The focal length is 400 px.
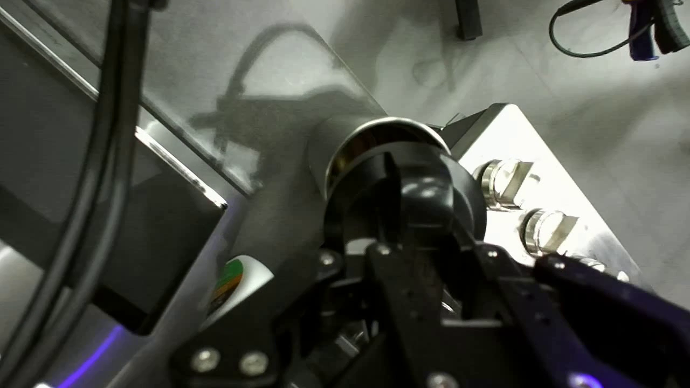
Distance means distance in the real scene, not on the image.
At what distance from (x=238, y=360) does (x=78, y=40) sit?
0.39m

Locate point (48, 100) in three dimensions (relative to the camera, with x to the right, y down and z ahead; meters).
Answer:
(-0.190, -0.060, 0.253)

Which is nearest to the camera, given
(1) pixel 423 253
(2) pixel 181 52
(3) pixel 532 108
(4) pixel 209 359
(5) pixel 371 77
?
(4) pixel 209 359

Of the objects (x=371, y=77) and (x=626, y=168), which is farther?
(x=626, y=168)

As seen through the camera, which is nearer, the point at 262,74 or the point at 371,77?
the point at 262,74

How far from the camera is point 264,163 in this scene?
40.3 cm

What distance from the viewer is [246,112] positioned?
391 millimetres

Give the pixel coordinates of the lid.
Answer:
(345, 212)

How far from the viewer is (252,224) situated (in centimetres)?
41.3

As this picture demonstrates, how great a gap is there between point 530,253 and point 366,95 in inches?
8.90

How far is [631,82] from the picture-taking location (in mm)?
1506

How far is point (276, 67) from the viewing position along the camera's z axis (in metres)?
0.39

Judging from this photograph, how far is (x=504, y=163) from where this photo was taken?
0.36 m

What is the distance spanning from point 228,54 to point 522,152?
30.0 cm

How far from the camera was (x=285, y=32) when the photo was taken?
0.38 metres

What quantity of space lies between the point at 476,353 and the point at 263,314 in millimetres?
49

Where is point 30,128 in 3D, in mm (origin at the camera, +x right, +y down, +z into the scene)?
(-196, -41, 246)

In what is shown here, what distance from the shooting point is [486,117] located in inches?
15.63
